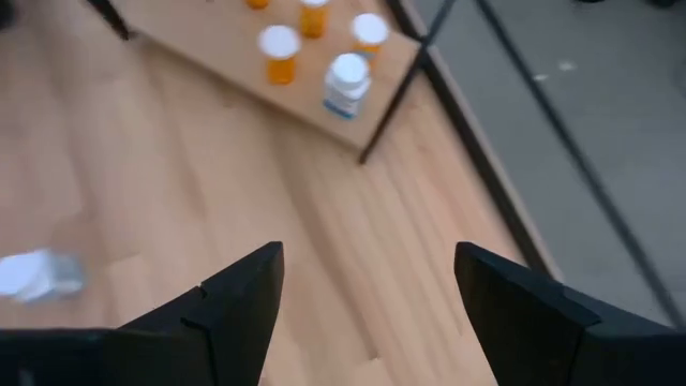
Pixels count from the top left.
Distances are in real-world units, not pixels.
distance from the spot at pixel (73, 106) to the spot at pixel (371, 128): 413 millimetres
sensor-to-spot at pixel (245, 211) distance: 469 millimetres
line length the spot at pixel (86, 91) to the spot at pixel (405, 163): 466 millimetres
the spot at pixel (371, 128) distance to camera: 476 millimetres
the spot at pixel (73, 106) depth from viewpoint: 478 millimetres
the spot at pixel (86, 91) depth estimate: 486 millimetres
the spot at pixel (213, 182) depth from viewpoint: 474 millimetres
